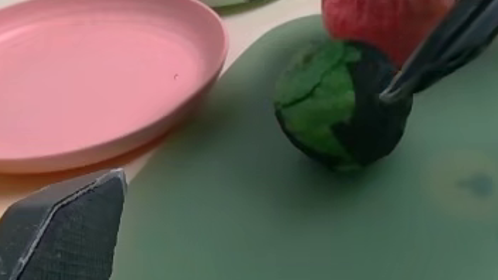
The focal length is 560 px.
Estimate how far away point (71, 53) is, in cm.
36.9
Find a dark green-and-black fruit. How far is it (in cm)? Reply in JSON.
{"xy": [333, 116], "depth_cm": 22.5}
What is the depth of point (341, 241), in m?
0.230
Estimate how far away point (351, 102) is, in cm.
22.2
